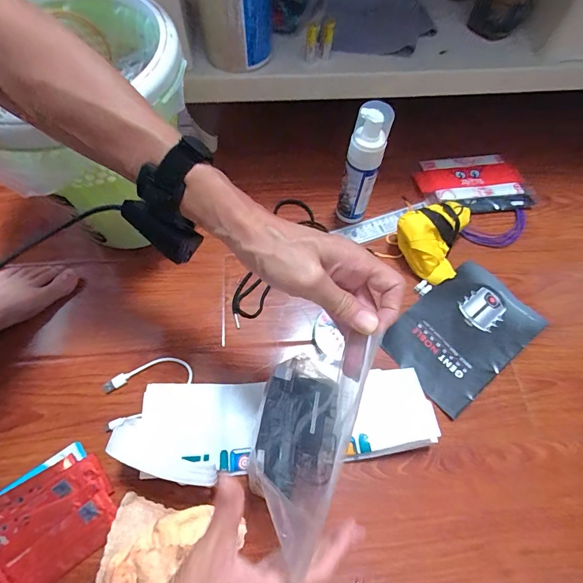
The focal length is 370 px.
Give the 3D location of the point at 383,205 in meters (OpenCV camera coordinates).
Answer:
(0.151, -0.142, 0.603)

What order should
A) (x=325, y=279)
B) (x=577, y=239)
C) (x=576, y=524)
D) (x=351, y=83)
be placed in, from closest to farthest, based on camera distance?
(x=325, y=279) → (x=576, y=524) → (x=351, y=83) → (x=577, y=239)

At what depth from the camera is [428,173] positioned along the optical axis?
2.009 feet

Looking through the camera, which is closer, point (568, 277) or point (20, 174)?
point (20, 174)

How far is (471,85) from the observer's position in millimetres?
535

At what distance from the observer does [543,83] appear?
0.553m

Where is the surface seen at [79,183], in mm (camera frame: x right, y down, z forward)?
(-235, -120, 407)

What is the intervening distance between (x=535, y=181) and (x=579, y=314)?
0.772 feet

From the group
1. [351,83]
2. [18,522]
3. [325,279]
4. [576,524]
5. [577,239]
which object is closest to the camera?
[325,279]

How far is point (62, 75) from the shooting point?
0.253 meters

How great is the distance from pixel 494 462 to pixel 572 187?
48.8cm

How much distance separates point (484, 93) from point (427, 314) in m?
0.347

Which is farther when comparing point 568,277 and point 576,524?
point 568,277

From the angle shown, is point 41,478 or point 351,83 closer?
point 41,478

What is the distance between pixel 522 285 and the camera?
0.546m

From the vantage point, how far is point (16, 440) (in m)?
0.434

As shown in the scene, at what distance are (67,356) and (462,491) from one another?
0.519 meters

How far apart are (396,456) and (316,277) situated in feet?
0.965

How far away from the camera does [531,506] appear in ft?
1.384

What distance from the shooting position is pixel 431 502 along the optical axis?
0.418m

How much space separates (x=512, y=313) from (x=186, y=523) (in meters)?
0.492

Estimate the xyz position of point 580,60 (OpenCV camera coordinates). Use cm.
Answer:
(42.2, -33.7, 53.7)

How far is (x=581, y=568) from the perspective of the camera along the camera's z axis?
1.294 ft
